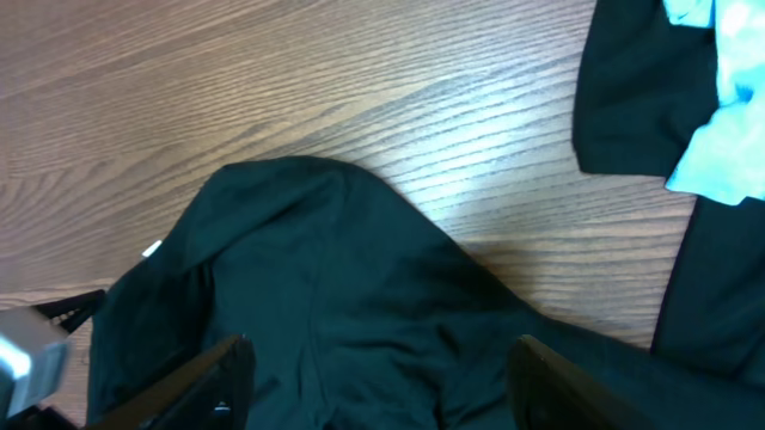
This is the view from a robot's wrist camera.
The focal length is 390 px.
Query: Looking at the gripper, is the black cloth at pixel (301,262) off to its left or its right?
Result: left
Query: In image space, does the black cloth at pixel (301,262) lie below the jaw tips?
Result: no
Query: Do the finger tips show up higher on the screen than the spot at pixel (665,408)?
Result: yes
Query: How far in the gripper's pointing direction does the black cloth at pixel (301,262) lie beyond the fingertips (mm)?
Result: 212 millimeters
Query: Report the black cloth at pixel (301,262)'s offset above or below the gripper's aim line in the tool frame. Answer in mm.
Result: 104 millimeters down
